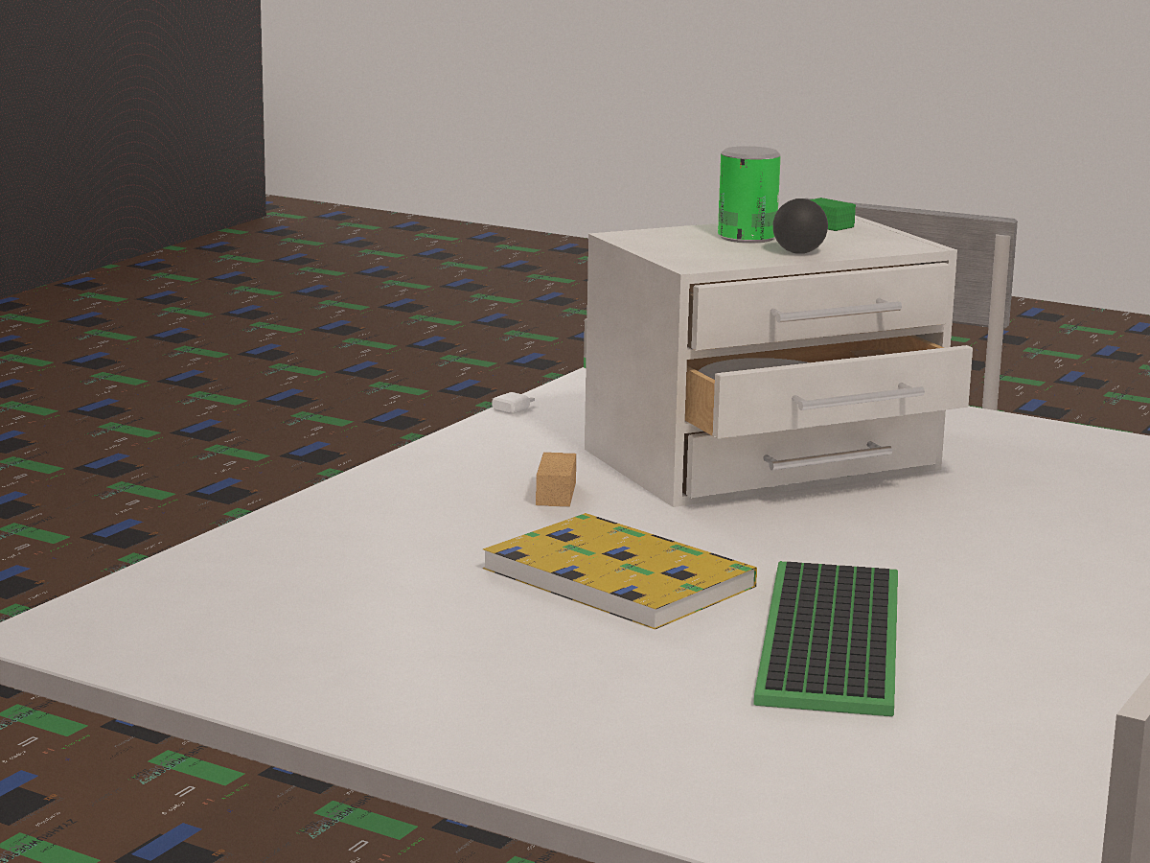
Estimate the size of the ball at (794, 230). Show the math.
True size ≈ 6.4 cm
Edges: (781, 244), (819, 206)
Size in the image = √((819 − 781)² + (244 − 206)²) = 54 px
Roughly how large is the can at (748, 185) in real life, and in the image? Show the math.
True size ≈ 11.9 cm
Edges: (746, 243), (751, 146)
Size in the image = √((751 − 746)² + (243 − 146)²) = 97 px
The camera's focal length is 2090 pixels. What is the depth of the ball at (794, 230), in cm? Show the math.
Distance = focal length × true size / size in the image = 2090 × 6.4 / 54 = 247.7 cm
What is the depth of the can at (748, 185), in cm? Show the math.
Distance = focal length × true size / size in the image = 2090 × 11.9 / 97 = 256.4 cm
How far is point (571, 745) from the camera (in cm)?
187.0
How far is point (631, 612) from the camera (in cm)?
215.2
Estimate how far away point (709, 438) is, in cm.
247.9
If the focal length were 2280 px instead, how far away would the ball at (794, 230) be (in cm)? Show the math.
Distance = focal length × true size / size in the image = 2280 × 6.4 / 54 = 270.2 cm
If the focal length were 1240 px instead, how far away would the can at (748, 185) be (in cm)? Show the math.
Distance = focal length × true size / size in the image = 1240 × 11.9 / 97 = 152.1 cm
